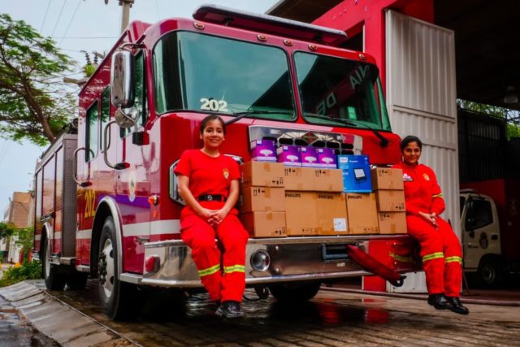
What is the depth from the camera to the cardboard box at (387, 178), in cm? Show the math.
Edge pixels: (372, 179), (403, 179)
True size across the view ≈ 27.2 cm
Size in the image = 403 - 372 = 31 px
Focal length ≈ 530 px
Depth = focal length · true size / size in the image = 530 · 27.2 / 31 = 465.0 cm
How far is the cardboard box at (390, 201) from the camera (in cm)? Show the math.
Edge pixels: (376, 201), (404, 201)
True size across the view ≈ 24.7 cm
Size in the image = 404 - 376 = 28 px
Depth = focal length · true size / size in the image = 530 · 24.7 / 28 = 467.5 cm
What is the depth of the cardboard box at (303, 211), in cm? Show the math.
Edge pixels: (301, 191), (301, 235)
True size across the view ≈ 35.3 cm
Size in the image = 235 - 191 = 44 px
Depth = focal length · true size / size in the image = 530 · 35.3 / 44 = 425.2 cm
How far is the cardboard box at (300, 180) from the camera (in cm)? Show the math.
Edge pixels: (283, 179), (314, 179)
True size across the view ≈ 24.3 cm
Size in the image = 314 - 283 = 31 px
Depth = focal length · true size / size in the image = 530 · 24.3 / 31 = 415.5 cm
